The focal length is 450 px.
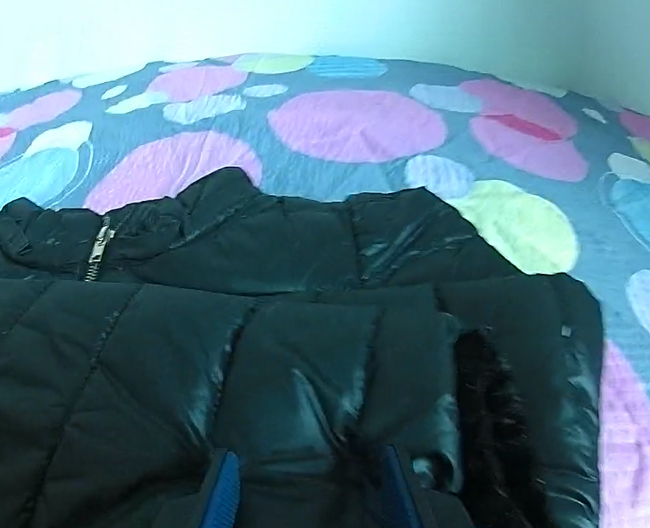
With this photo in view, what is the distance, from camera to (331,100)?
42.0cm

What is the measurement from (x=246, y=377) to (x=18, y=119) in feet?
1.818

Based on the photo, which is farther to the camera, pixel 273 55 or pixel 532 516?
pixel 273 55

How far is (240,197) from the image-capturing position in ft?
0.774

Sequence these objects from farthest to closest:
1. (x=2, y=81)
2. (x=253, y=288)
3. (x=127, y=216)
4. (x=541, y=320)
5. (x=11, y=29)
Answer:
(x=2, y=81)
(x=11, y=29)
(x=127, y=216)
(x=253, y=288)
(x=541, y=320)

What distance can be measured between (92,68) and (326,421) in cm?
69.9

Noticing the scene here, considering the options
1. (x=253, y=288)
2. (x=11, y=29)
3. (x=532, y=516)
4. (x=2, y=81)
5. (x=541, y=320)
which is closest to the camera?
(x=532, y=516)

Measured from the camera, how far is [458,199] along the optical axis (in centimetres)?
29.4

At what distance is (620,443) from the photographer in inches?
6.22

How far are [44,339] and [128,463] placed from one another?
0.221 feet

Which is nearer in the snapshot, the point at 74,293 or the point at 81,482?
the point at 81,482

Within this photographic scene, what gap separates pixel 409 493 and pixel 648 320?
8.64 inches

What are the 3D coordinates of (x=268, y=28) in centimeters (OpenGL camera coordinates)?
(-7.3, 33.1, -55.4)

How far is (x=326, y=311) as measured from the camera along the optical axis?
155mm

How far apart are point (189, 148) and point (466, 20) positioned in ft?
1.370

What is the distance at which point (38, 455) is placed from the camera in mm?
107

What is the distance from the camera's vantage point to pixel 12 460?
4.08 inches

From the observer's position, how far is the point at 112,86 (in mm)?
511

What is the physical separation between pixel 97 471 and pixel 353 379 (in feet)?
0.270

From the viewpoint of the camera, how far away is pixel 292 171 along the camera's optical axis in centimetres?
31.7

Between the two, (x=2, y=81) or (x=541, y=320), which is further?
(x=2, y=81)

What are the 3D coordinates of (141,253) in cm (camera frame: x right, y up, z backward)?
(-9.2, 0.8, -21.2)

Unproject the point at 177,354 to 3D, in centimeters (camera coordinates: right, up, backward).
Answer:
(-4.9, -2.9, -14.1)
